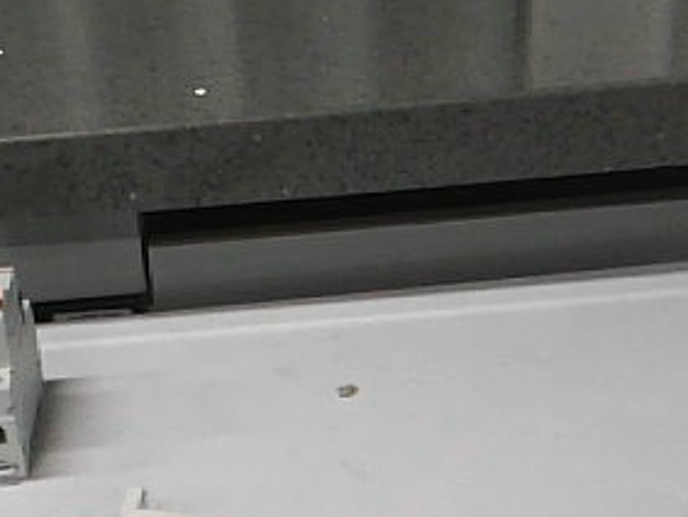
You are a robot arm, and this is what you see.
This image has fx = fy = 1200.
### What's the camera depth reading for point 291,223?
57.5 cm.

### From where this photo was taken, how far away is point 257,154?
53.9 cm.

### distance camera point 408,484
44.4 cm.

### what is distance of point 25,215 to the camera
53.6 cm.

### From this vantage point, how far off is point 659,467?
45.0 cm.

### What's the z-distance of point 611,491 from the camera?
43.6 cm.

### What is the depth value of point 137,137?
52.8 cm.

